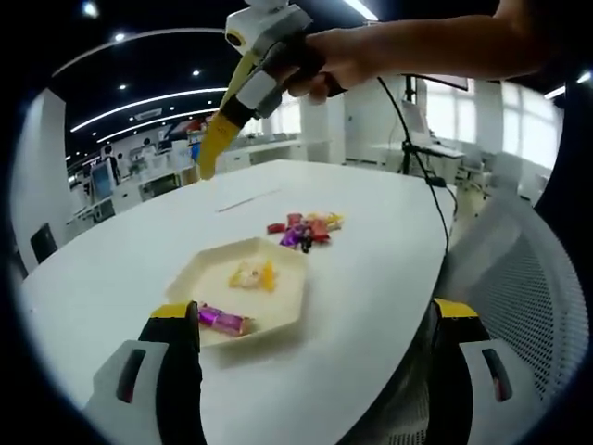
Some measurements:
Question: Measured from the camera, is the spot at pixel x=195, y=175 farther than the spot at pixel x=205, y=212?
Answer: yes

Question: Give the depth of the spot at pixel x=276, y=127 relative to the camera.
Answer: 5460 mm

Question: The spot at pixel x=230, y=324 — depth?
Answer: 189 mm

